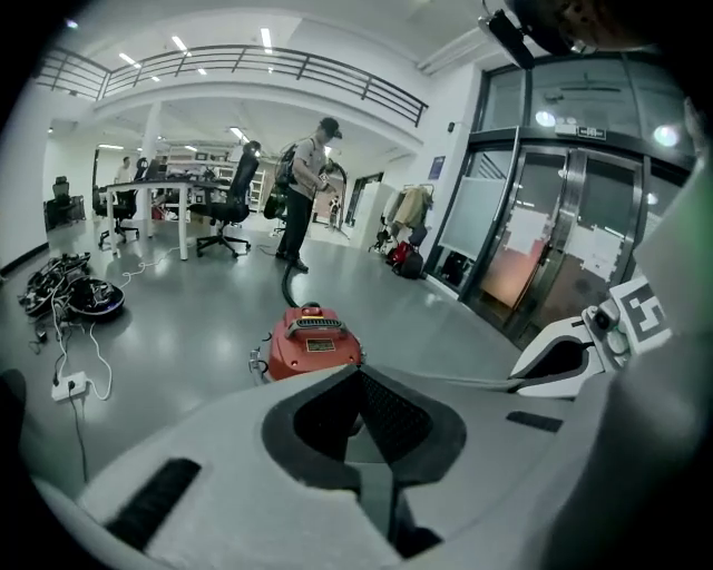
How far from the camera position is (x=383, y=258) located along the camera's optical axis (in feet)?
11.367

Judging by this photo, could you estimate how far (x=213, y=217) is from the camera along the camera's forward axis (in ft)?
4.538

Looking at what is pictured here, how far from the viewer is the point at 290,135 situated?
11.933 ft

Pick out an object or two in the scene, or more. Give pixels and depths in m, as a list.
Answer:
- person (308, 179): 1.349 m
- bag (410, 263): 2.596 m

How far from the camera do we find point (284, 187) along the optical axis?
1.486 m

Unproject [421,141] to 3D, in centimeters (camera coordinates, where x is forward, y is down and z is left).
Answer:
(279.8, -299.4, -136.3)

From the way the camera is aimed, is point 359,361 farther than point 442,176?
No

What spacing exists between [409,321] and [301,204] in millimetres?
1519

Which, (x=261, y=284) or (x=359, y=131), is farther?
(x=359, y=131)

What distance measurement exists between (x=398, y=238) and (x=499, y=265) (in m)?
1.935

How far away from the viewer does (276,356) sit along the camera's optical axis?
0.314 metres

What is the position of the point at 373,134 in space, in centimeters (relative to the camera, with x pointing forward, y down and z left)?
(269.7, -298.9, -33.3)

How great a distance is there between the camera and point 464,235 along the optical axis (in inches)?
93.78

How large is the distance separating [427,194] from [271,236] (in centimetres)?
275.2

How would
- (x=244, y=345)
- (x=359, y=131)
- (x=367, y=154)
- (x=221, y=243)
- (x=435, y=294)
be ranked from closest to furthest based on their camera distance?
1. (x=244, y=345)
2. (x=221, y=243)
3. (x=435, y=294)
4. (x=359, y=131)
5. (x=367, y=154)

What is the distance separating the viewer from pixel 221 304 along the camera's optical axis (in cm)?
94.4

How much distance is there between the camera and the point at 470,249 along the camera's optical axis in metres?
2.268

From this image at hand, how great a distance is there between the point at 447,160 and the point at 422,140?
1.056m
